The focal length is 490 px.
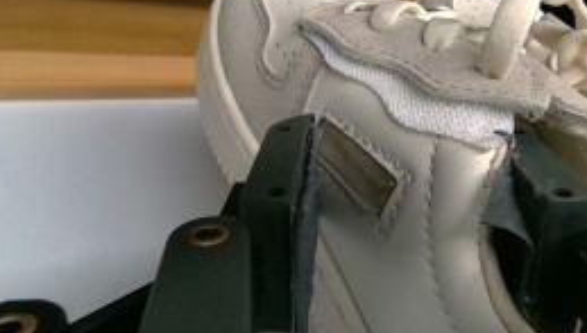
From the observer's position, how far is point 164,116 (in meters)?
0.238

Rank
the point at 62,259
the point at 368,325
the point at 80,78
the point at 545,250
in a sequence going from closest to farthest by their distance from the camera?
the point at 545,250 → the point at 368,325 → the point at 62,259 → the point at 80,78

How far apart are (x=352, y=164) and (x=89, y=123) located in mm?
161

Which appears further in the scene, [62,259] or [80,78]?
[80,78]

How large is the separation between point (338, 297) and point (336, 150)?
0.029 metres

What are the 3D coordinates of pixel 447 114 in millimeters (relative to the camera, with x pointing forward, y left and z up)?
(89, -29, 10)

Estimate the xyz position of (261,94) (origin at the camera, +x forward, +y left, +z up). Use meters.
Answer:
(0.127, 0.008, 0.019)

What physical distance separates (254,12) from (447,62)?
0.064m

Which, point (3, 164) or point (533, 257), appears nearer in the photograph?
point (533, 257)

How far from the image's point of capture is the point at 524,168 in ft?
0.261

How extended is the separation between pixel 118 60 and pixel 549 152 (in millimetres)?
204

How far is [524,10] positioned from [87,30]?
21.8 centimetres

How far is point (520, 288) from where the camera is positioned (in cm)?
7.8

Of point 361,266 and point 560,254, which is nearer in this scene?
point 560,254

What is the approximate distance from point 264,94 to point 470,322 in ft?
0.240

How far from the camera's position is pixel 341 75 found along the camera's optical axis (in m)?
0.101

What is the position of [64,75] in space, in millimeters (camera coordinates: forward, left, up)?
(221, 97, 39)

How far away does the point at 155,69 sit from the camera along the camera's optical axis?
0.242 meters

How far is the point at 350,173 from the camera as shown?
0.316 feet

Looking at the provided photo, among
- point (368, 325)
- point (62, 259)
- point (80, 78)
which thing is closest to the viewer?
point (368, 325)

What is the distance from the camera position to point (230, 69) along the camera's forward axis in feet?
0.450

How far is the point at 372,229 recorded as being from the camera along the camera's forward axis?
9.2cm

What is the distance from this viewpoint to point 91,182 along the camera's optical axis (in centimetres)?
20.5
